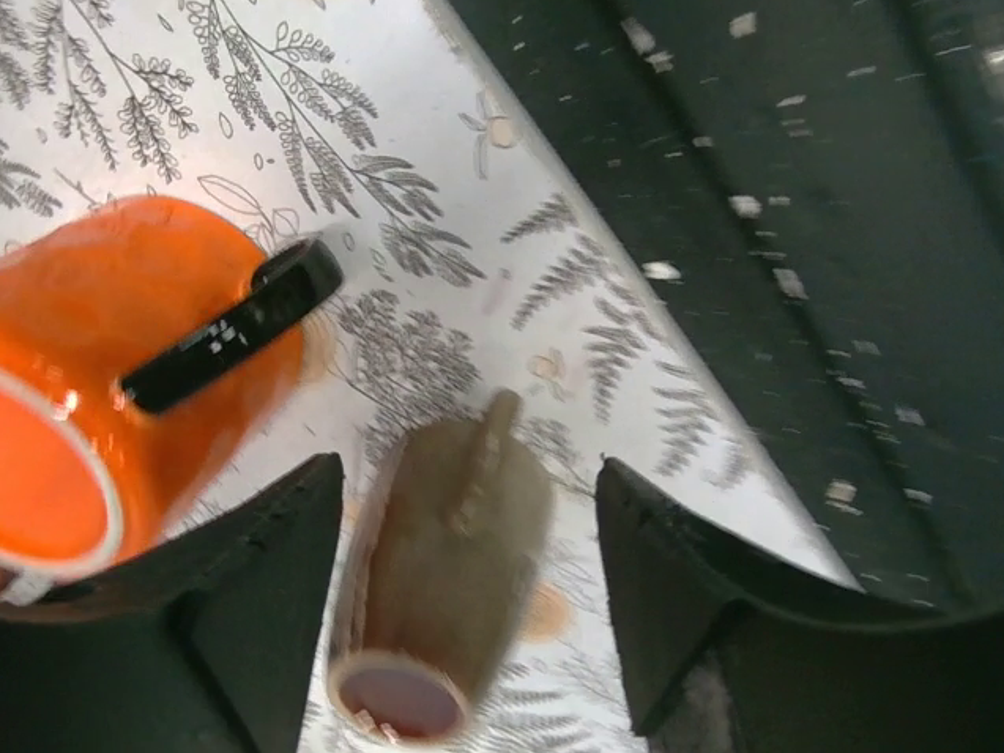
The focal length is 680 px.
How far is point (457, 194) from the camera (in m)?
0.193
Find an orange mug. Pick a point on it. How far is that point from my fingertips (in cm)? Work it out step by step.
Where the fingertips would meet: at (466, 469), depth ~ 14.9 cm
Orange mug: at (57, 424), depth ~ 15.1 cm
Forward = object depth - fingertip depth = 15.1 - 14.9 = 0.2 cm
Right of the fingertips ~ -9.2 cm
Down from the fingertips ~ -1.0 cm
Distance = sqrt(forward**2 + right**2 + down**2) = sqrt(0.2**2 + (-9.2)**2 + (-1.0)**2) = 9.3 cm
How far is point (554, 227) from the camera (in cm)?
19.3
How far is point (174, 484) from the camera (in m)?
0.170
